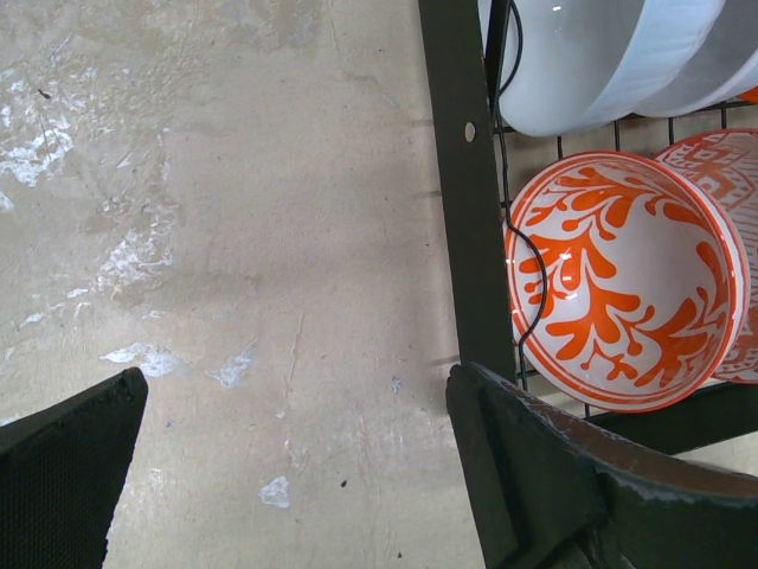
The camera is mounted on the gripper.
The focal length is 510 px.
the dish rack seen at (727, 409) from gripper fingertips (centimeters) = 24.5
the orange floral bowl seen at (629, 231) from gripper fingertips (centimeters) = 19.1
